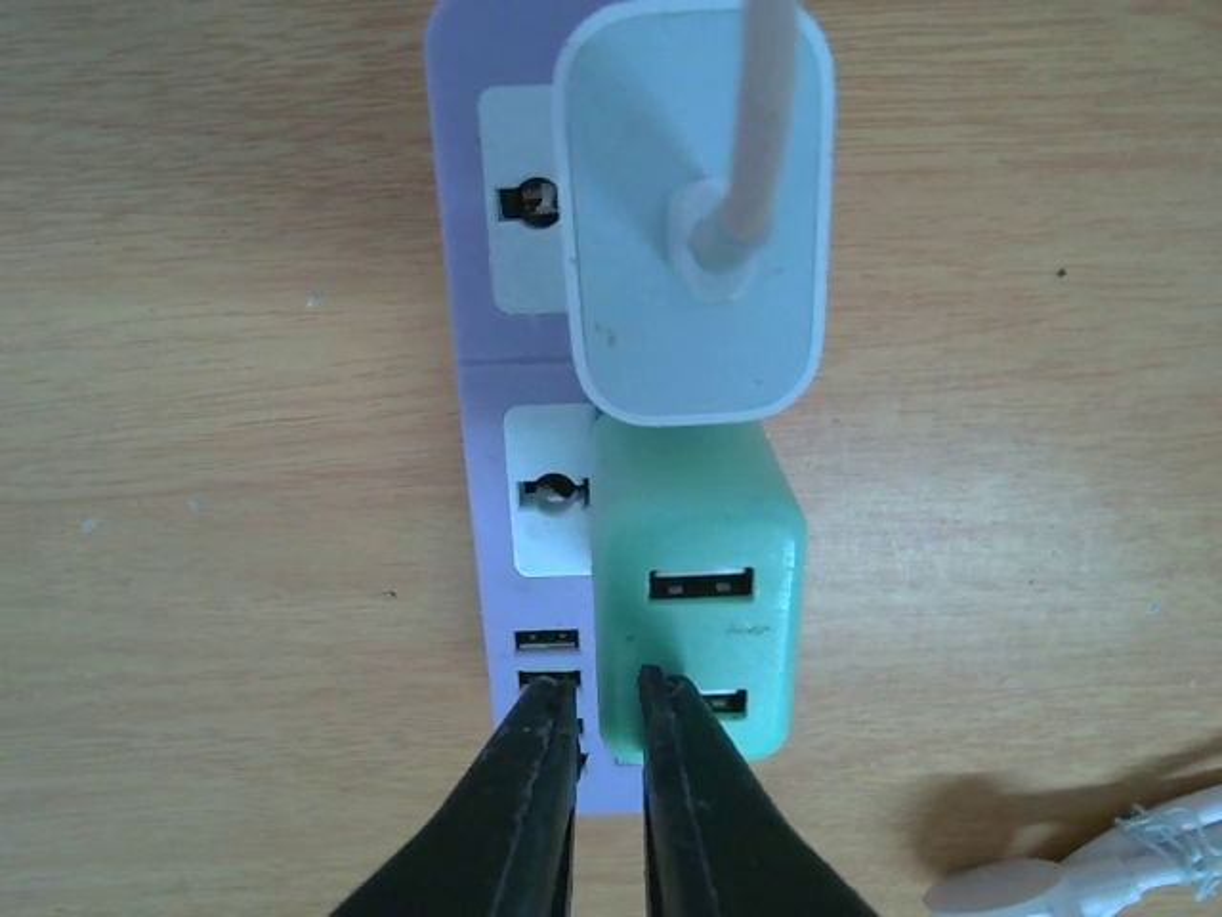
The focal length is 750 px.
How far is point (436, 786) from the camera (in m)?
0.200
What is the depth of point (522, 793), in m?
0.063
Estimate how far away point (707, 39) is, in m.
0.069
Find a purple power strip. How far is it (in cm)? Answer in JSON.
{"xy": [482, 46], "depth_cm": 10.7}
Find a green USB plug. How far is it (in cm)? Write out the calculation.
Pixel: (697, 524)
Endpoints: (594, 589), (802, 589)
Span in pixels = 802 - 594 = 208 px
True span ≈ 2.5 cm
Distance = focal length × true span / span in pixels = 750 × 2.5 / 208 = 9.0 cm
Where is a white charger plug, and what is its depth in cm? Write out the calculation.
Pixel: (694, 277)
Endpoints: (564, 213), (829, 213)
Span in pixels = 829 - 564 = 265 px
True span ≈ 2.7 cm
Distance = focal length × true span / span in pixels = 750 × 2.7 / 265 = 7.6 cm
